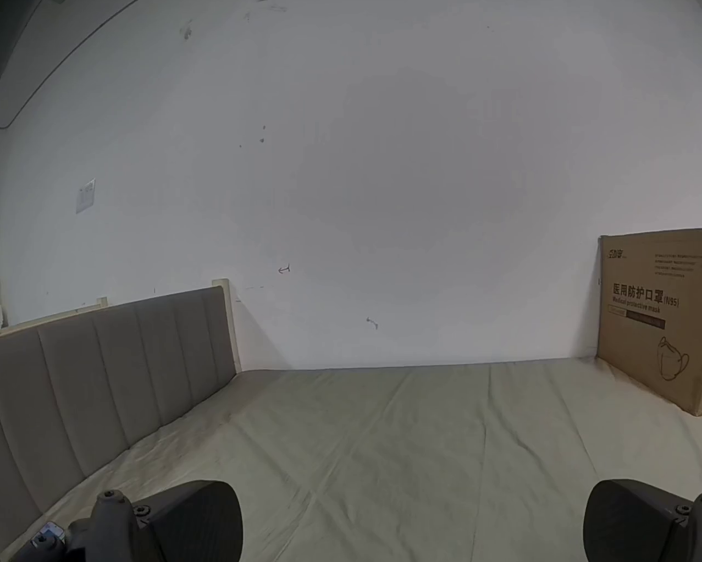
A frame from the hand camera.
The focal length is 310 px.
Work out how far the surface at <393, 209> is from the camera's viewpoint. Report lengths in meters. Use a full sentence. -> Seen from the camera, the surface at <393, 209> lies at a depth of 1.131 m.
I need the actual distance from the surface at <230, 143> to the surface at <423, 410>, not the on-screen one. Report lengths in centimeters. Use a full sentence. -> The distance from the surface at <230, 143> to the surface at <423, 410> is 128.7 cm.
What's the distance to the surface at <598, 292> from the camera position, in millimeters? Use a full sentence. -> The surface at <598, 292> is at a depth of 979 mm.
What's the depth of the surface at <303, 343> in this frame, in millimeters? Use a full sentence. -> The distance from the camera to the surface at <303, 343> is 1226 mm.
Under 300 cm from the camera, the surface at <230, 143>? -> Yep.
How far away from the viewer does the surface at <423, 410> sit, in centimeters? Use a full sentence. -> The surface at <423, 410> is at a depth of 73.7 cm.
